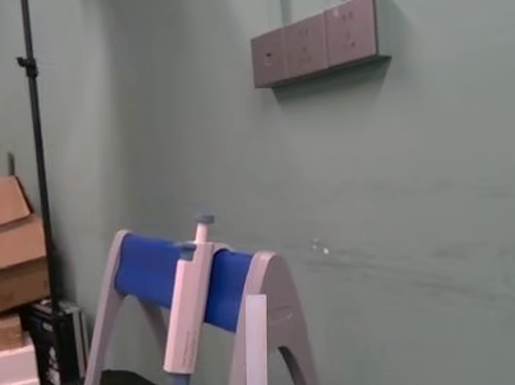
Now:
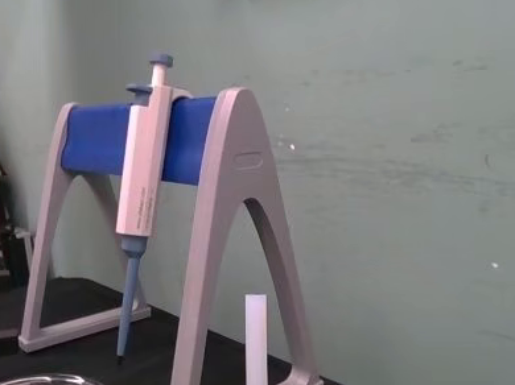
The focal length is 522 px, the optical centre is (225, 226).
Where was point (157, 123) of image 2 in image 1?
[200, 276]
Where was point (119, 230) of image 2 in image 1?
[167, 367]
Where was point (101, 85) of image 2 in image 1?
[148, 177]
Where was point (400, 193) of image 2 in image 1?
[428, 302]
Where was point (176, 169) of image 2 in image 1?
[216, 314]
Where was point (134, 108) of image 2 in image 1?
[180, 263]
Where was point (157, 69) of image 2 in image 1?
[200, 226]
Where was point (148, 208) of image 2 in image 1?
[192, 349]
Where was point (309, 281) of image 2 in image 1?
[344, 378]
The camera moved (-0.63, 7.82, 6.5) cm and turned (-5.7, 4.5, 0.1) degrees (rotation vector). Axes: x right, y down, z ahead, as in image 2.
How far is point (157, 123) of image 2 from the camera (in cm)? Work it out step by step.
Match in image 1: (200, 276)
Lens distortion: small
With the camera's turn undone = (200, 276) rotated by (5.7, -4.5, -0.1) degrees = (159, 224)
Disparity in y = 224 − 123 = 101 px
Pixels from centre = 224 − 226 = -2 px
Depth = (focal length × move down − pixels from centre × move ahead) ÷ disparity = (522 × 7.82 − (-2) × 6.5) ÷ 101 = (4082.04 − (-13)) ÷ 101 = 4095.04 ÷ 101 = 40.5 cm
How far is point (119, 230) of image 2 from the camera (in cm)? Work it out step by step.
Match in image 1: (167, 367)
Lens distortion: small
With the camera's turn undone = (167, 367) rotated by (5.7, -4.5, -0.1) degrees = (127, 314)
Disparity in y = 314 − 230 = 84 px
Pixels from centre = 314 − 226 = 88 px
Depth = (focal length × move down − pixels from centre × move ahead) ÷ disparity = (522 × 7.82 − 88 × 6.5) ÷ 84 = (4082.04 − 572) ÷ 84 = 3510.04 ÷ 84 = 41.8 cm
